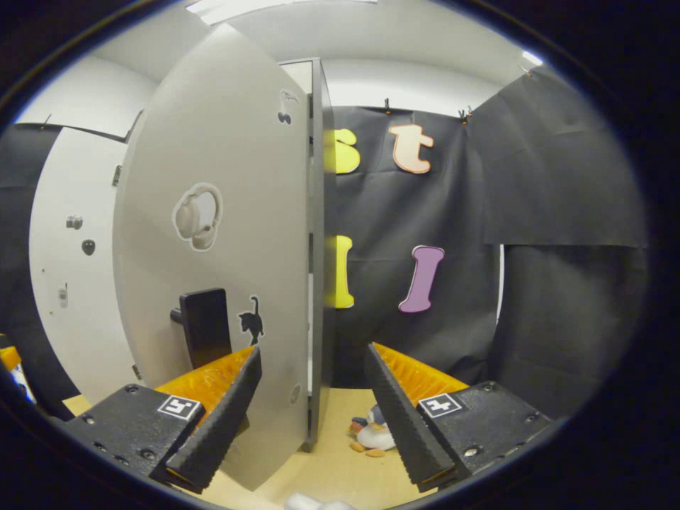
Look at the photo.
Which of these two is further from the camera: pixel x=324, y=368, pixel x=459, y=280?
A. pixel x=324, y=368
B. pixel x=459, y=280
B
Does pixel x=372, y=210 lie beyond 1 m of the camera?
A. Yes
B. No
B
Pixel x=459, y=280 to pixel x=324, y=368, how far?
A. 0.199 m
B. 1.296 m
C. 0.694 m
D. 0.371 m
C
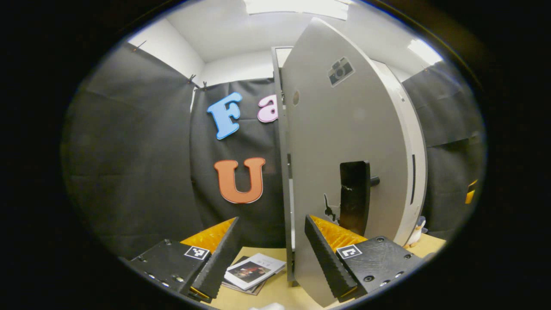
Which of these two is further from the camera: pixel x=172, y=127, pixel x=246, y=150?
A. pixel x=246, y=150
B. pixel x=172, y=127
A
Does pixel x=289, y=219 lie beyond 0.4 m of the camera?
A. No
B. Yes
A
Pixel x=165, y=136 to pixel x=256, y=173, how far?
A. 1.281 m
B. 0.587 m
B
